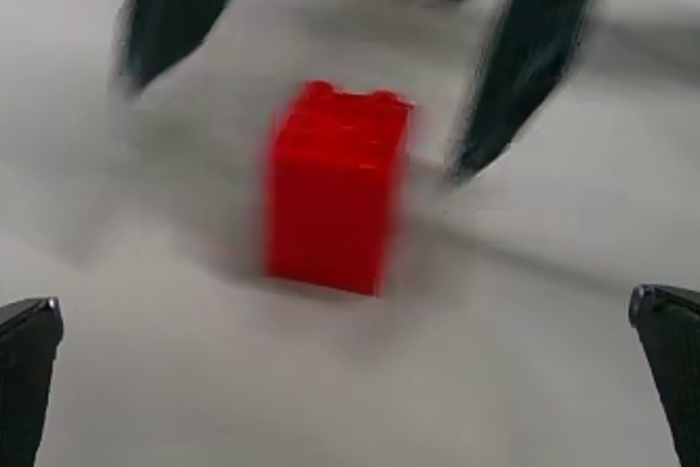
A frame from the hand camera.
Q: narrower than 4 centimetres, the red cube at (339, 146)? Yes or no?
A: yes
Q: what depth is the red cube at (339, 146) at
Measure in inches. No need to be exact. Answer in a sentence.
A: The red cube at (339, 146) lies at roughly 7 inches from the camera.
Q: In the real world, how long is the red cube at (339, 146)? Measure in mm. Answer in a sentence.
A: Physically, the red cube at (339, 146) is about 46 millimetres in length.
